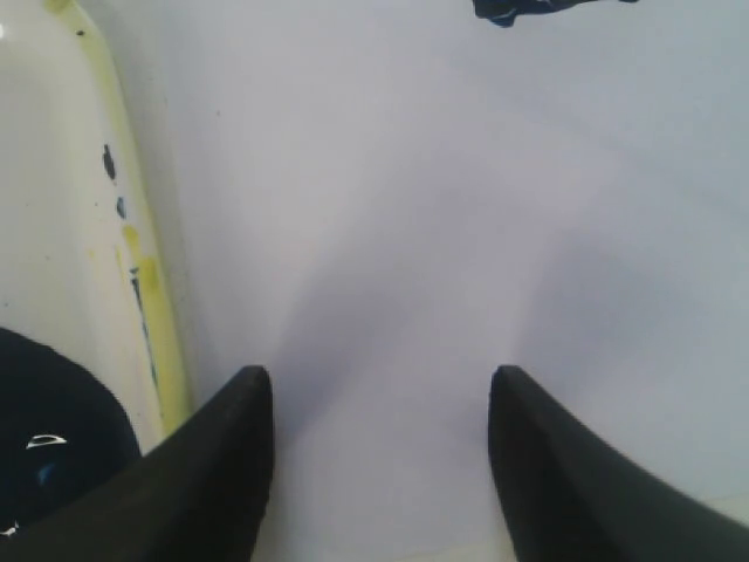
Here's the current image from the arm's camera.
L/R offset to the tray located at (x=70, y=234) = 72 mm to the left
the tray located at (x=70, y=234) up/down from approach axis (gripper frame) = 29 mm up
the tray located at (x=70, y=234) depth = 135 mm
